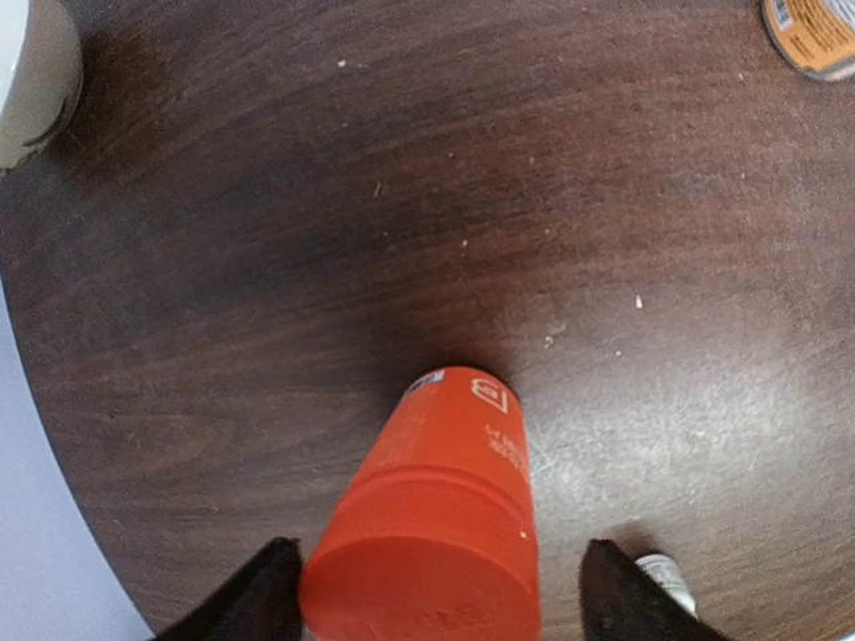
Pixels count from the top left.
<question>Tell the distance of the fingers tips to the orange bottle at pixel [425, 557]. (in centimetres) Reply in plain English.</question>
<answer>Distance from the claw tips to the orange bottle at pixel [425, 557] is estimated at 2.4 cm.</answer>
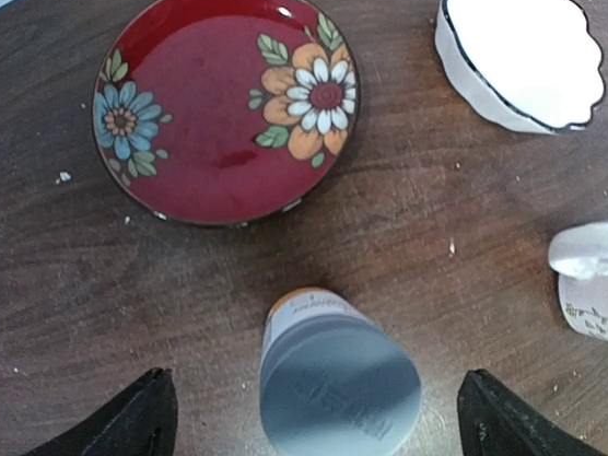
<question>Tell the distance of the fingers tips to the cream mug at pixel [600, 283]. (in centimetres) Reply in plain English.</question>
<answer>Distance from the claw tips to the cream mug at pixel [600, 283] is estimated at 19.6 cm.</answer>
